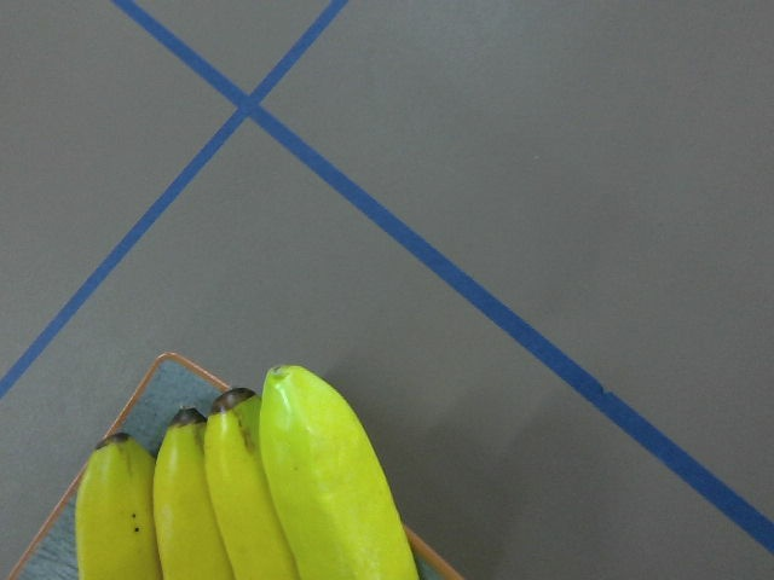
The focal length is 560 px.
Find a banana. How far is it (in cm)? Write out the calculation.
Position in the image: (114, 504)
Opposite edges: (75, 510), (151, 505)
Size in pixels = sqrt((151 - 75)^2 + (510 - 505)^2) = 76 px
Real size: about 3.3 cm
Distance from the camera = focal length * real size / size in pixels = 560 * 3.3 / 76 = 24.3 cm
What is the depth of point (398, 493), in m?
0.280
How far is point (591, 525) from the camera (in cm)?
25.3
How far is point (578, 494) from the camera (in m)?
0.257
